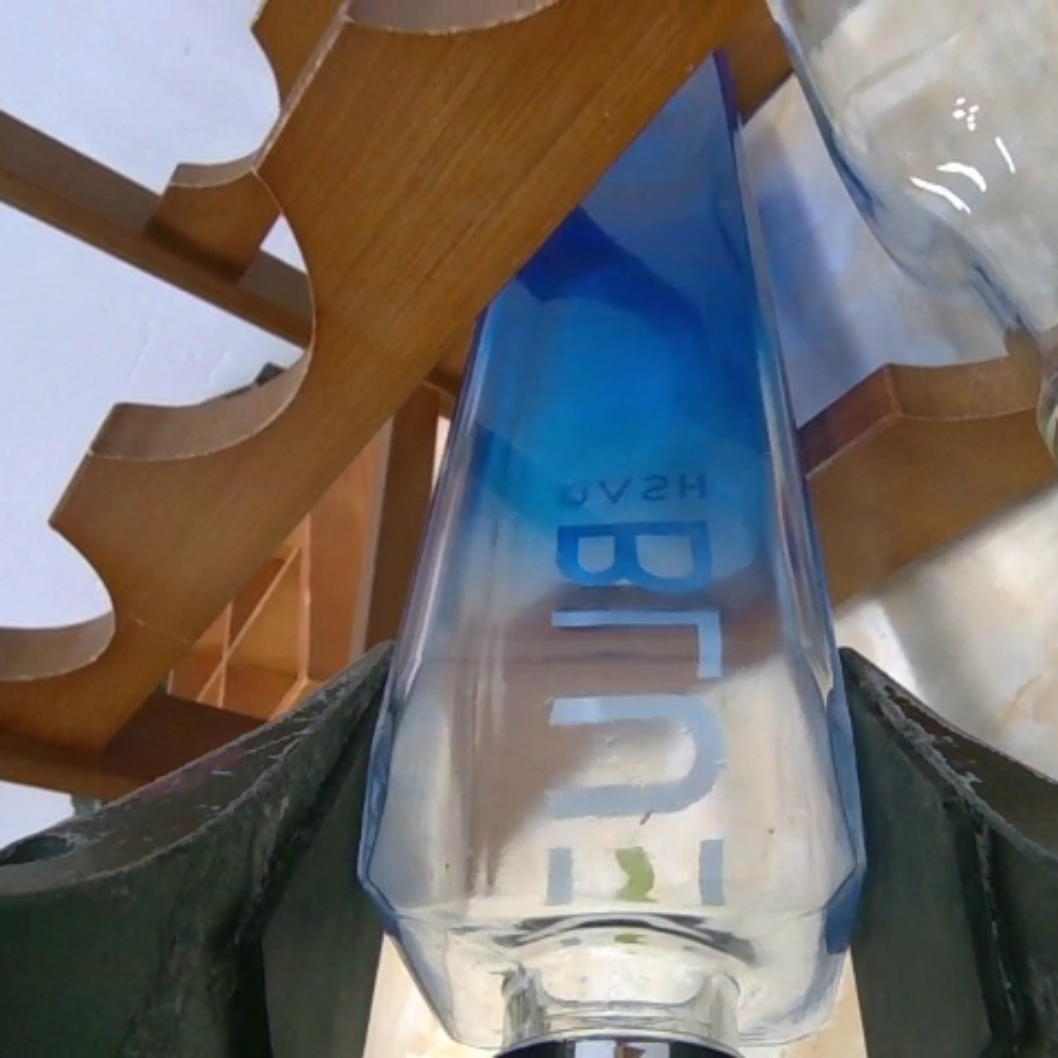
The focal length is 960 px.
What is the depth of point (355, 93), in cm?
11.7
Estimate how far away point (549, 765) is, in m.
0.10
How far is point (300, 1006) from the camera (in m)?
0.09
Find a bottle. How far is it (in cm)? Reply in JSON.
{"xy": [613, 849], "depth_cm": 9.9}
